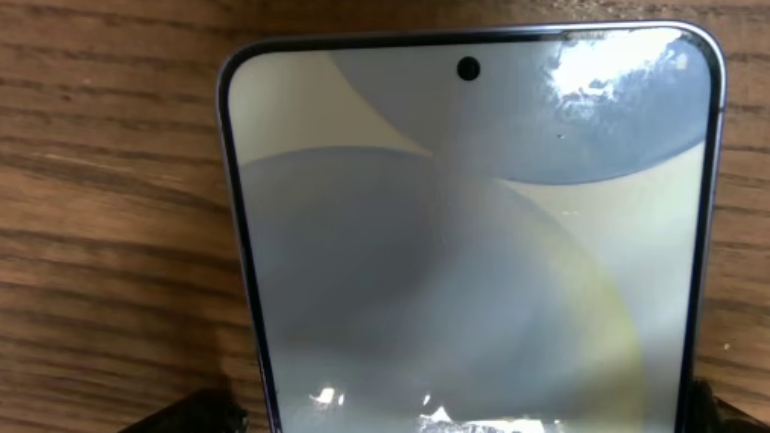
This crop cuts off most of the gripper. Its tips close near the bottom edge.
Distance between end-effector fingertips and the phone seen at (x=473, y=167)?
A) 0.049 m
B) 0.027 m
A

